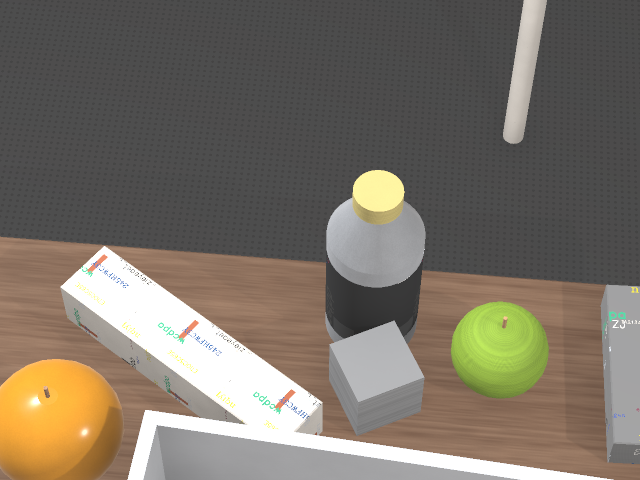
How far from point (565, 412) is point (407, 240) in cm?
16.2

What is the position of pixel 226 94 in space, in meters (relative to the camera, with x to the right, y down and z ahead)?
(-0.129, -0.201, 2.312)

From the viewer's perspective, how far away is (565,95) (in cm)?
231.4

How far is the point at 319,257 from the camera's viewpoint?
2.160 m

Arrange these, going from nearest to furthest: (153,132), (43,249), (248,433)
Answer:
(248,433) → (43,249) → (153,132)

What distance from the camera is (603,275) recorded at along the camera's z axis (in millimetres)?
2147

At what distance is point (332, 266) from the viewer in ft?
3.322

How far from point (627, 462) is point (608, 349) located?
72mm

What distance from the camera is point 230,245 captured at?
2170 millimetres

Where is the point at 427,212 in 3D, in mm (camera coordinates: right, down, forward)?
(142, -36, 2201)

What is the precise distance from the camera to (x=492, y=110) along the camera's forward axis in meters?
2.299

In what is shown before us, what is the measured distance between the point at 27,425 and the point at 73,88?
1398 millimetres

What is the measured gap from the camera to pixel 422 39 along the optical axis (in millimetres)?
2370

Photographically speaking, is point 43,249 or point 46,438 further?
point 43,249

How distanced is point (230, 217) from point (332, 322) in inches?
44.92

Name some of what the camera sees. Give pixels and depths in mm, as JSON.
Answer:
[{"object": "cube", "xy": [375, 378], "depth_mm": 1015}, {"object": "bottle", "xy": [374, 259], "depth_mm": 987}]

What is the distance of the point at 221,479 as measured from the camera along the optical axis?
1.007m

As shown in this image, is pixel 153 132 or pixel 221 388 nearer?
pixel 221 388
